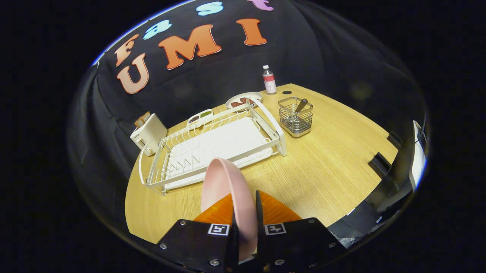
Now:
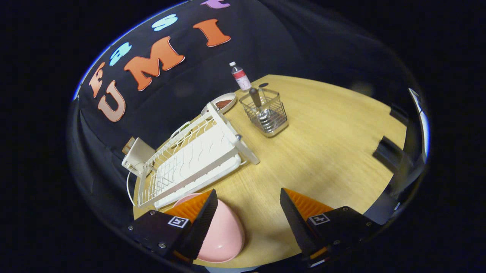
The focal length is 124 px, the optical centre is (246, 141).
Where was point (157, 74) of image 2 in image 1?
[190, 58]
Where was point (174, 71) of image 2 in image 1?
[207, 59]
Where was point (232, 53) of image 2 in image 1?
[264, 56]
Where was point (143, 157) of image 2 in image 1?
[156, 134]
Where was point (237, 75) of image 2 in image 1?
[267, 78]
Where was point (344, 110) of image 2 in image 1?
[352, 128]
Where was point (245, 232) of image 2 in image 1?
hidden
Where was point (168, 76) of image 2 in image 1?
[199, 62]
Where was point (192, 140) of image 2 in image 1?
[216, 127]
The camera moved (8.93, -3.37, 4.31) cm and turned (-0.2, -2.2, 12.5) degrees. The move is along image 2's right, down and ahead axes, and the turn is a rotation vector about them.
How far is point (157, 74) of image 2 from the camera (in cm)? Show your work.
In image 1: (190, 58)
Lens distortion: too large to triangulate
Depth ≈ 45.6 cm
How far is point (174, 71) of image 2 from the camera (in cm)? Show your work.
In image 1: (207, 59)
Lens distortion: too large to triangulate
Depth ≈ 49.3 cm
